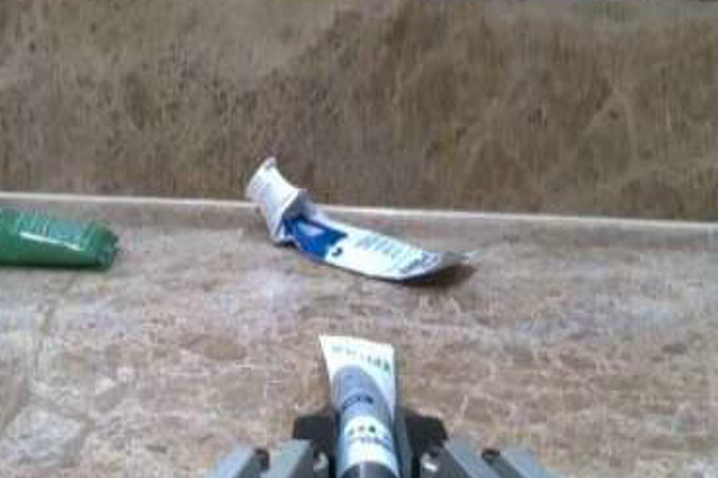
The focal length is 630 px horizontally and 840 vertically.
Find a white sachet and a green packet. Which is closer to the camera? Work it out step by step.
White sachet: at (353, 241), depth ≈ 39.4 cm
Green packet: at (18, 234), depth ≈ 35.3 cm
Depths: 35.3 < 39.4
Closer: green packet
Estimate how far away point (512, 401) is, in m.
0.267
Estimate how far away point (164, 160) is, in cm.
46.4
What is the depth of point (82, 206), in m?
0.457
